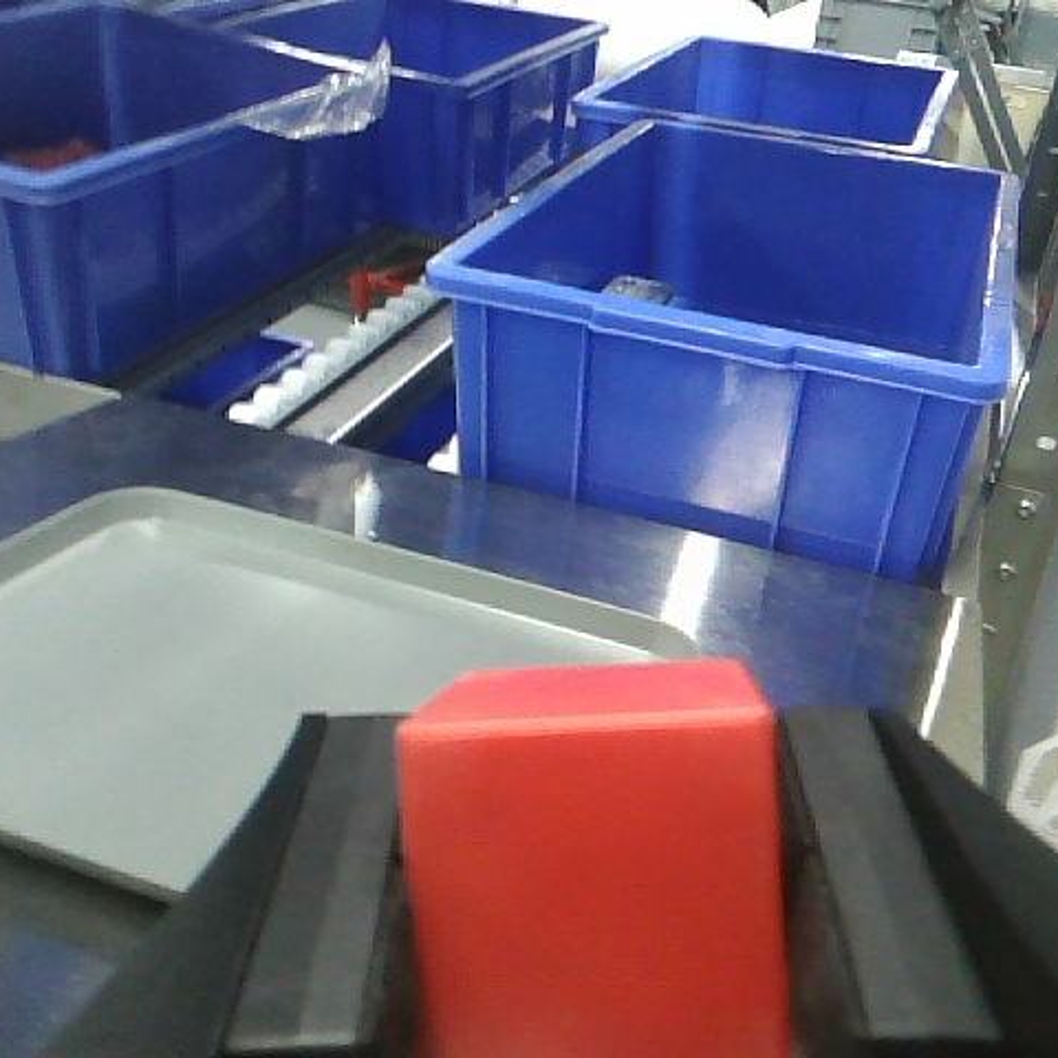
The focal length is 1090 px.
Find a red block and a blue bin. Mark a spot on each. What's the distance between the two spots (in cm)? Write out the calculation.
Red block: pixel (596, 862), depth ~ 9.5 cm
Blue bin: pixel (728, 331), depth ~ 65.4 cm
Difference in the image plane ~ 15.3 cm
Depth difference = 65.4 - 9.5 = 55.9 cm
Distance = sqrt(difference in the image plane**2 + depth difference**2) = sqrt(15.3**2 + 55.9**2) = 58.0 cm
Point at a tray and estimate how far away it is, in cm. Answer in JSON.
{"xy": [179, 664], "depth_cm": 53.0}
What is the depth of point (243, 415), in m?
0.858
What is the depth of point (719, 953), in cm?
9.6
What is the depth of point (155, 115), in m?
1.189
